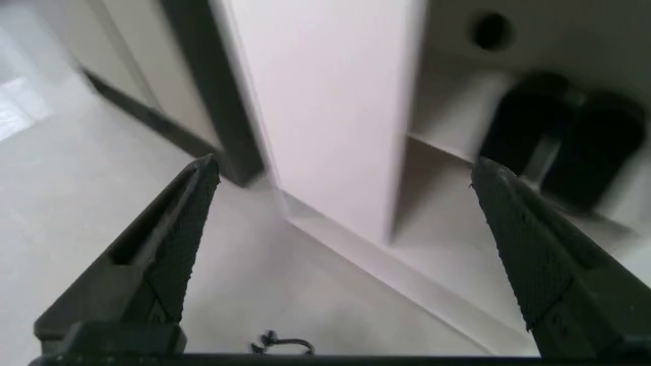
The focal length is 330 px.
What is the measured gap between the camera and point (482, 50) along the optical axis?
0.48 metres

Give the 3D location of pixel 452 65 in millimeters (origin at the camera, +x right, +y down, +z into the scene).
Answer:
(196, -179, 508)

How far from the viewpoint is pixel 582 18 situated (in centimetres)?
38.3

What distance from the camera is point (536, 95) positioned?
15.56 inches

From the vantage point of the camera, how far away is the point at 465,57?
503 mm

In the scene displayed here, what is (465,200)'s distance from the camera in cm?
61.0

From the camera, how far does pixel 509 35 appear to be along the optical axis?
44.3 cm

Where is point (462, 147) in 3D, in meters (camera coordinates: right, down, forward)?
(0.175, -0.043, 0.420)

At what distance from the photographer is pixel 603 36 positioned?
38.1 cm

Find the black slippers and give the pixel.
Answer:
(570, 142)

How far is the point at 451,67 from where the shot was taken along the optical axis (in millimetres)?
507
